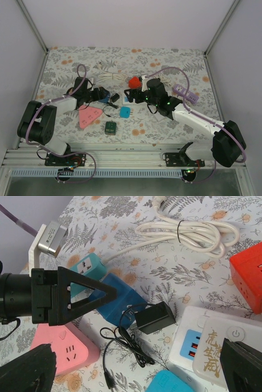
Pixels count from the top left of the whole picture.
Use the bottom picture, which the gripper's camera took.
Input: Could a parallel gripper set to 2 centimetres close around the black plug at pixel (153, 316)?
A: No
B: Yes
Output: A: No
